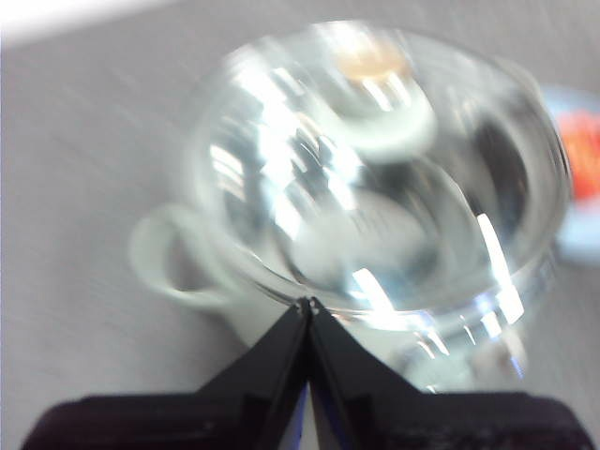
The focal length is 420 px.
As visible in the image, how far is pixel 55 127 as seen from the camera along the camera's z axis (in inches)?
21.49

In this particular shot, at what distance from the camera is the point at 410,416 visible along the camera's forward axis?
0.175 ft

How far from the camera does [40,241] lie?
0.436 metres

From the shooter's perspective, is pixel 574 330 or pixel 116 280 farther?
pixel 116 280

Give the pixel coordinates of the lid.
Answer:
[374,178]

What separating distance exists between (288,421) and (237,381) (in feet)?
0.063

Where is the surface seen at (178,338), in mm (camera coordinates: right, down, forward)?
(-108, 95, 358)

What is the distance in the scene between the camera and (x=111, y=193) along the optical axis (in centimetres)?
47.6

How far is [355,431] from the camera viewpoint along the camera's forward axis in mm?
66

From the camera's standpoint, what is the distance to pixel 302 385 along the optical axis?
0.369ft

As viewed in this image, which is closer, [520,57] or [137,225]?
[137,225]

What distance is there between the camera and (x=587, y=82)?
531mm

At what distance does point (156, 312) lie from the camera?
37.4 centimetres

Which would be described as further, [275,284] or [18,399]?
[18,399]

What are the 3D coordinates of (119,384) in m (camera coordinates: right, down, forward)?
(-0.145, 0.124, 0.332)

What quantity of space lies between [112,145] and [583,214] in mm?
512

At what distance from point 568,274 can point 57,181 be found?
539 millimetres

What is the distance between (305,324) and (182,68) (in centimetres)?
57.9
